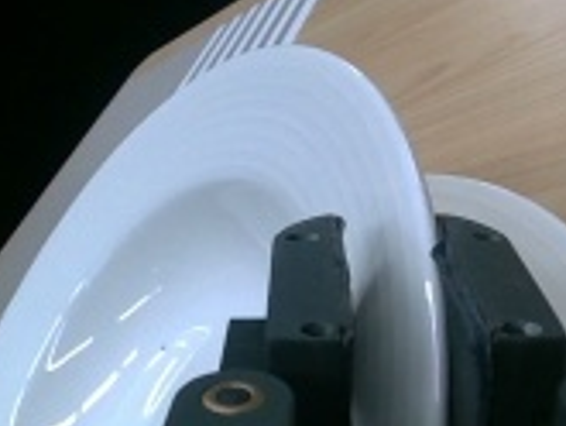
How far does pixel (447, 255) lie from the point of view of this shot? A rough figure will do.
Answer:
~90 millimeters.
How far does pixel (440, 149) lie from the point of view of this shot? A rough figure will do.
Answer:
~282 millimeters.
How far does pixel (451, 5) lie from the point of view of this shot? A rough figure will do.
Answer:
~360 millimeters.
